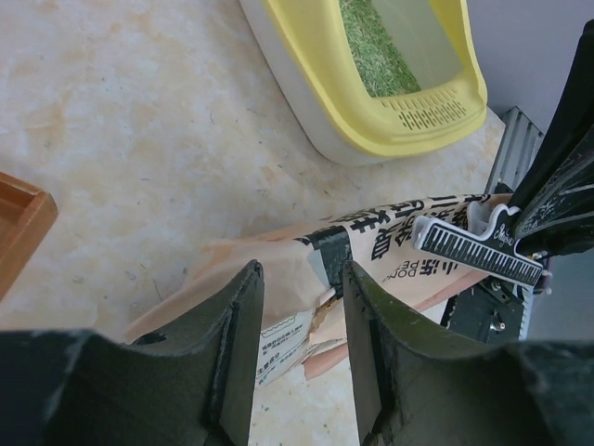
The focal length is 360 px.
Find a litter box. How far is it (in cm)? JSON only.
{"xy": [357, 129], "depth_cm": 36.2}
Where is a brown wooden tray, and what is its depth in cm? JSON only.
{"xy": [28, 208], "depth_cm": 24.7}
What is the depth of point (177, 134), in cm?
36.8
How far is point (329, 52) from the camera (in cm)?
35.0
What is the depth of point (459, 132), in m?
0.443
